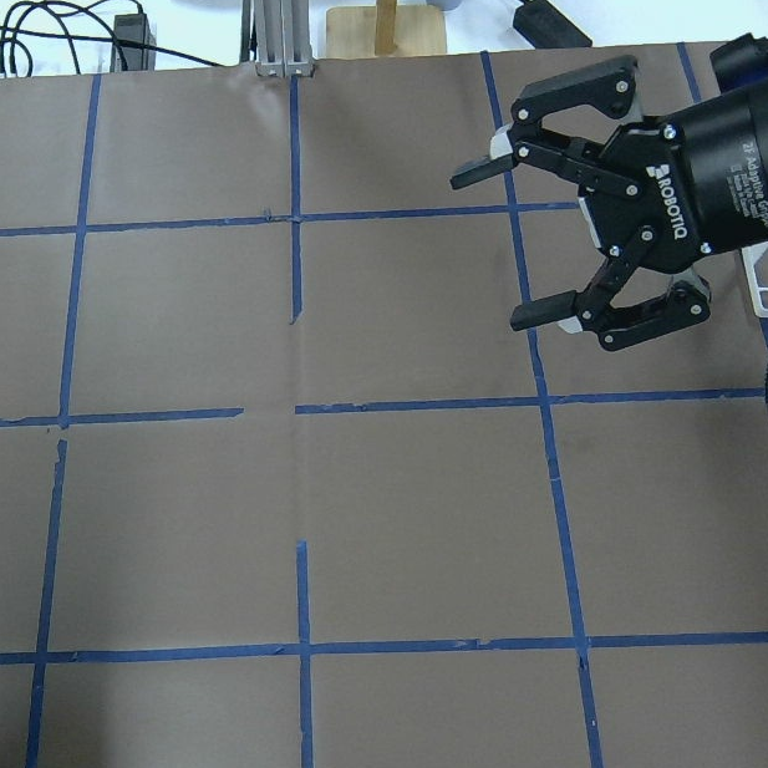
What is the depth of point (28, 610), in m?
0.81
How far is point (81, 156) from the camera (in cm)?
103.7
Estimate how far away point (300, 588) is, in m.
0.81
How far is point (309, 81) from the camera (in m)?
1.05
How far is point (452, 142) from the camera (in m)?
1.01
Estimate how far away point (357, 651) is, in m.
0.78
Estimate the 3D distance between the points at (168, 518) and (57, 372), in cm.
20.6
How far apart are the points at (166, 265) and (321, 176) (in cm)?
21.0
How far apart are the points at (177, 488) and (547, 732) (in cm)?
40.3
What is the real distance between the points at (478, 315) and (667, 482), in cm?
24.9
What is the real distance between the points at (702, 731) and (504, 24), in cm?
92.0
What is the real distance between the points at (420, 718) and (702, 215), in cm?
50.2
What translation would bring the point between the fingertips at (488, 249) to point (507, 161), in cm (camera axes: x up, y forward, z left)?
3.8, -4.5, 0.1
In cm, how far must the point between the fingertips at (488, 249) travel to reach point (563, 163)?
7.4
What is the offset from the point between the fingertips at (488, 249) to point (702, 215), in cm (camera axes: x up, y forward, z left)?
-0.3, -9.5, -7.8
